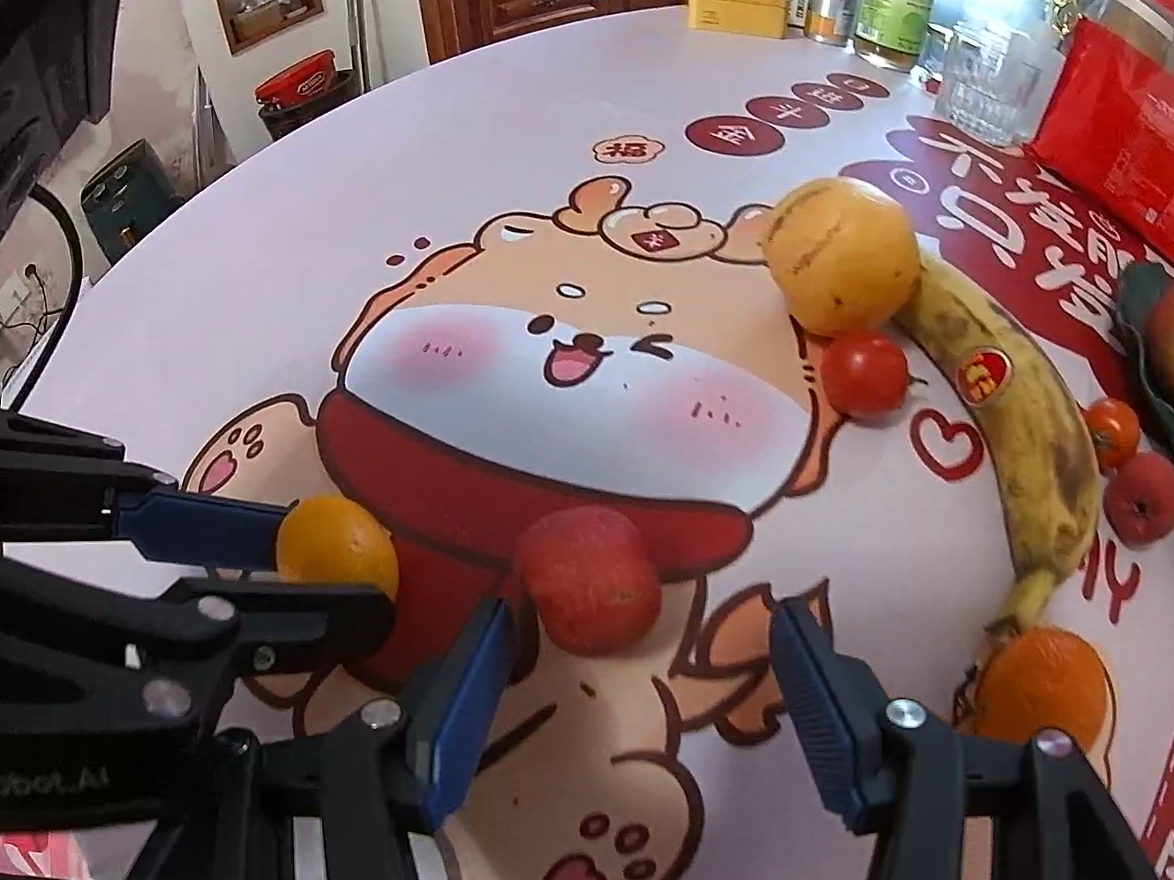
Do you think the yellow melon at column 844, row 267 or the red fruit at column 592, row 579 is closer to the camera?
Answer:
The red fruit.
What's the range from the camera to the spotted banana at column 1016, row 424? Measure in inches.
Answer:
Approx. 5.4 in.
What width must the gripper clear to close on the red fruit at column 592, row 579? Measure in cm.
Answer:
Approx. 2.7 cm.
